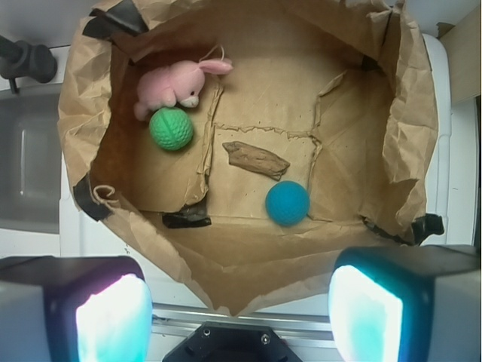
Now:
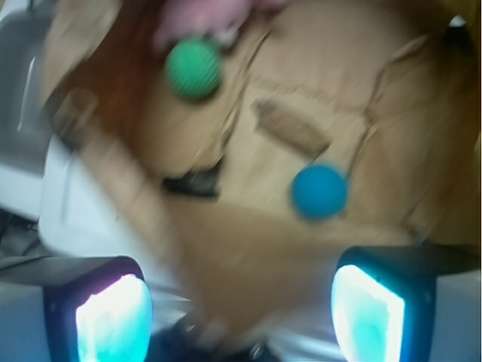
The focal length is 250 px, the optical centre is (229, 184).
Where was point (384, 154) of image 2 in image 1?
[332, 165]
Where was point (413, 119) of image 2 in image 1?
[348, 134]
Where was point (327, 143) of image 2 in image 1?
[287, 164]
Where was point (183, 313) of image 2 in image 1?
[199, 324]
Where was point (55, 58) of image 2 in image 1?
[78, 150]
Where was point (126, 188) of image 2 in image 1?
[148, 231]
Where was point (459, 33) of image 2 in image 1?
[372, 60]
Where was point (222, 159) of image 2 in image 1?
[208, 192]
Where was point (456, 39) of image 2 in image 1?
[371, 64]
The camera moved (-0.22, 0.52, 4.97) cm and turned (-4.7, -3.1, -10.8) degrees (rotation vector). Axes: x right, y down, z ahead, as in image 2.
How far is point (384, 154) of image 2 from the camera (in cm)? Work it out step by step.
Match in image 1: (332, 165)
Lens distortion: too large to triangulate
Depth: about 18.9 cm
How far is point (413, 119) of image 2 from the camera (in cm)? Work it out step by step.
Match in image 1: (348, 134)
Lens distortion: too large to triangulate
Depth: about 18.4 cm
